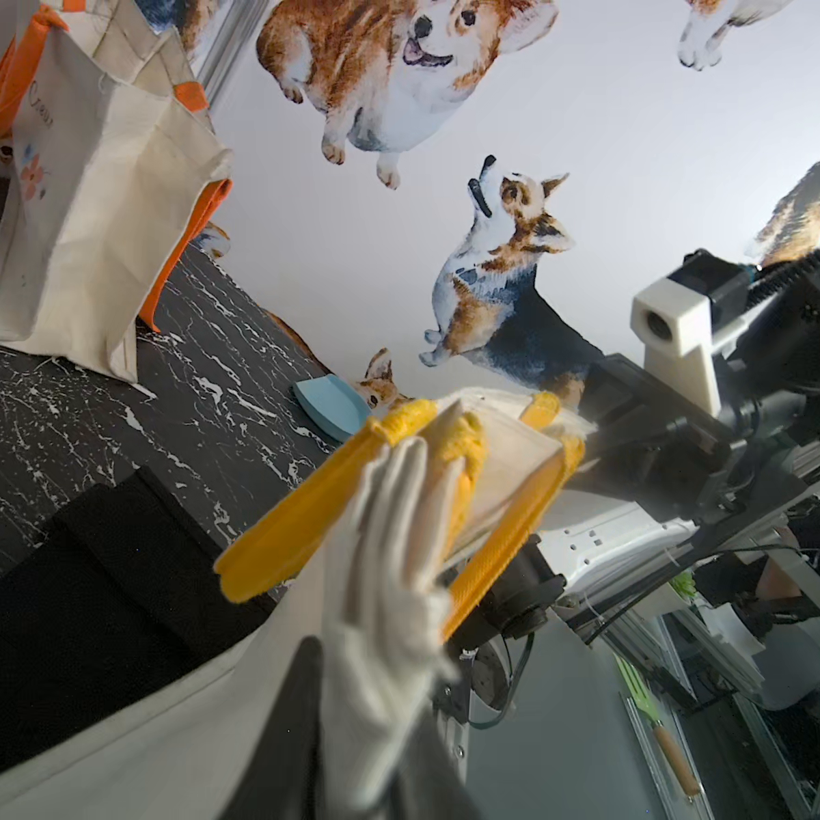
Input: To aim at the bag near (95, 98), must I shift up or down in what my camera sees? Tell me briefly.
Output: Go up.
Input: How deep is the bag near (95, 98) relative to the fingertips, in the gripper's pointing direction? Tell me briefly.
Output: 32.1 cm or so.
Input: How far should you strafe to line up with the black cloth near (108, 616)? Tell me briefly.
Output: Should be 16.3 cm left.
Input: Lateral offset, tool tip to the bag near (95, 98)? Tell me briefly.
Output: Estimate: 18.3 cm left.
Input: How much reach is still needed along the approach axis to get level with the black cloth near (108, 616)? Tell me briefly.
Output: The black cloth near (108, 616): 15.2 cm.
